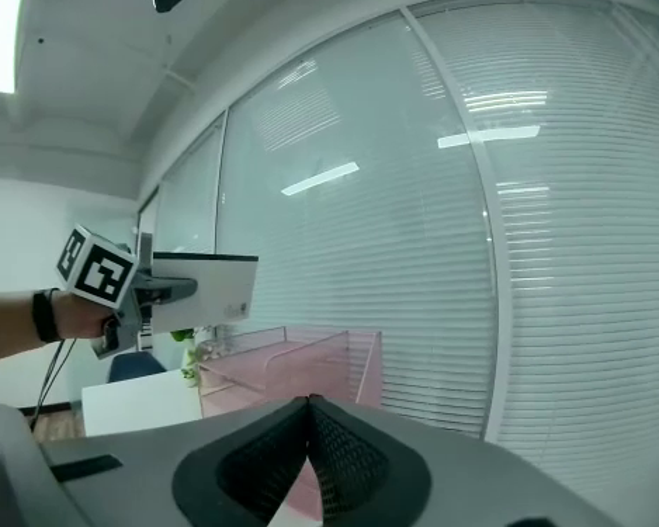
Estimate how far from the lens pixel x=380, y=115 is. Give it in cm. A rough figure will do.
Answer:
Estimated at 66 centimetres.
how much further back is pixel x=453, y=402 compared to pixel x=236, y=404
Give it in cm. A rough figure will do.
Answer:
My estimate is 13 centimetres.
Looking at this photo, what's the depth of pixel x=243, y=204 in cm? A rough figure will do.
Answer:
It's 93 centimetres away.
How far does pixel x=217, y=139 sit from pixel x=451, y=253 in cm? A rough figure will do.
Answer:
It's about 149 centimetres.
I need the actual distance from pixel x=236, y=404 to pixel x=380, y=115, not the on-screen one. Give it in cm. A rough figure will do.
Answer:
Estimated: 91 centimetres.
depth of pixel x=451, y=253
Give it in cm. A rough figure will do.
Answer:
Its depth is about 51 centimetres.
